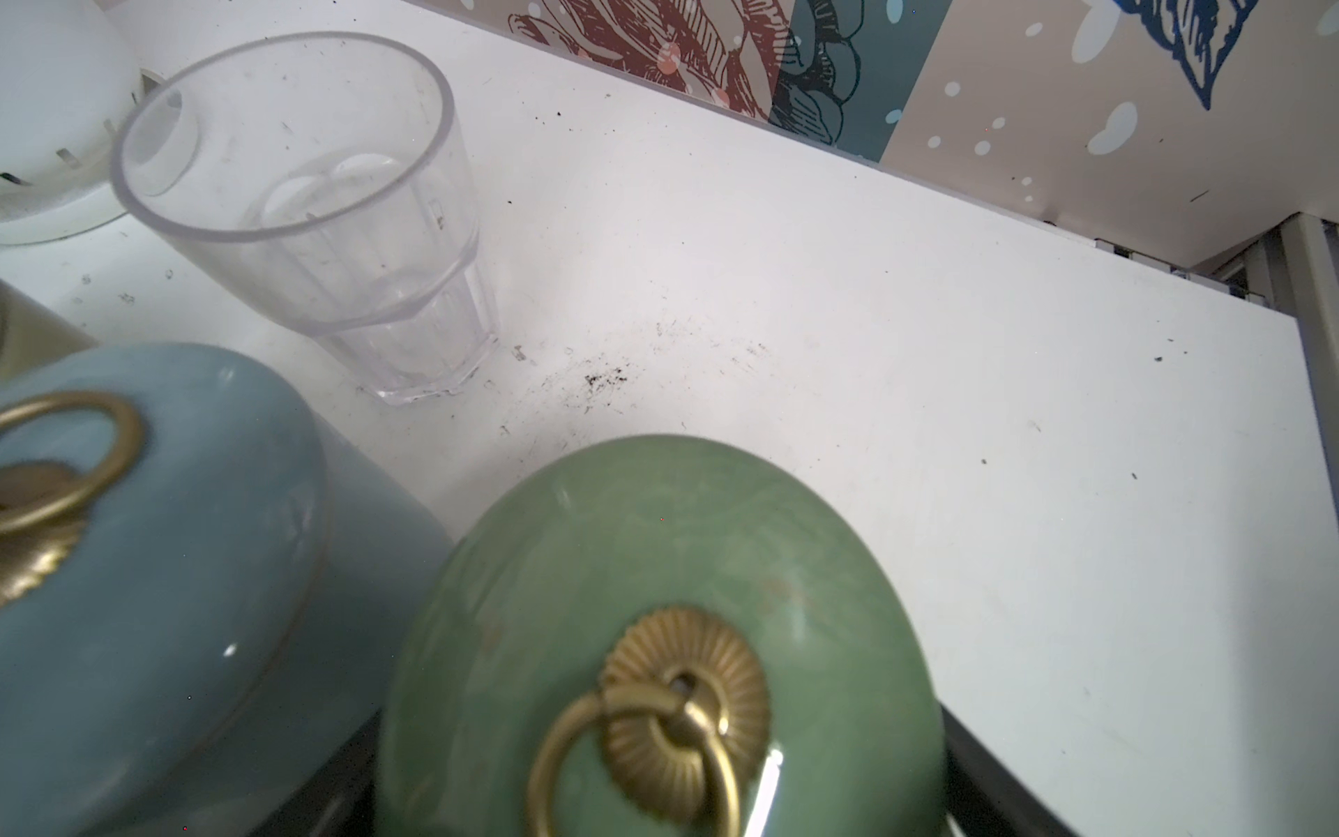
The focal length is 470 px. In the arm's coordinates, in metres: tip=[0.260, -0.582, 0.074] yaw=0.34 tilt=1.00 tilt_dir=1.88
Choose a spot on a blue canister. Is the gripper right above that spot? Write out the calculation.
Blue canister: at (211, 597)
Spot straight below the gripper: (652, 686)
Offset right in the image ≈ -0.071 m
Offset up in the image ≈ 0.008 m
Image right, in the arm's axes = (cos(yaw), sin(yaw)) = (cos(0.34), sin(0.34)) = (0.943, 0.333)
Image up, in the arm's axes = (-sin(yaw), cos(yaw)) = (-0.333, 0.943)
Move = offset right × image right + offset up × image up = -0.071 × (0.943, 0.333) + 0.008 × (-0.333, 0.943) = (-0.070, -0.016) m
Target = tip + move = (0.260, -0.582) + (-0.070, -0.016) = (0.190, -0.598) m
Length of the move = √((-0.070)² + (-0.016)²) = 0.072 m
Lined up (within 0.02 m)? 0.072 ≥ 0.02, so no
